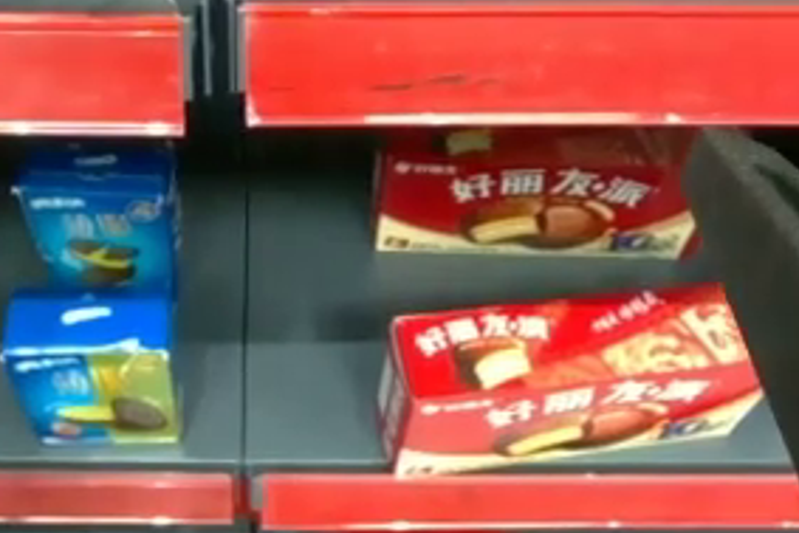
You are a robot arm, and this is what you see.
Operator: In a horizontally flipped, selfie-style version of this photo, is the red shelf lip on the right or left?
Robot: right
Operator: Counting pixel columns from the left edge, does the red shelf lip come after the middle column?
Robot: no
